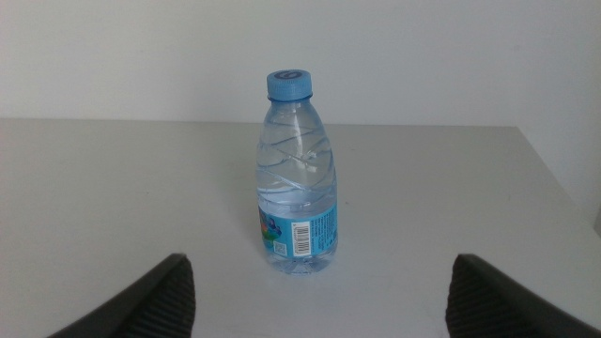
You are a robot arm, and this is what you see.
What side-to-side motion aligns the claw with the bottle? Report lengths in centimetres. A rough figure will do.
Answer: 1 cm to the left.
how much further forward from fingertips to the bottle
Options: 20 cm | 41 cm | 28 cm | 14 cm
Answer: 20 cm
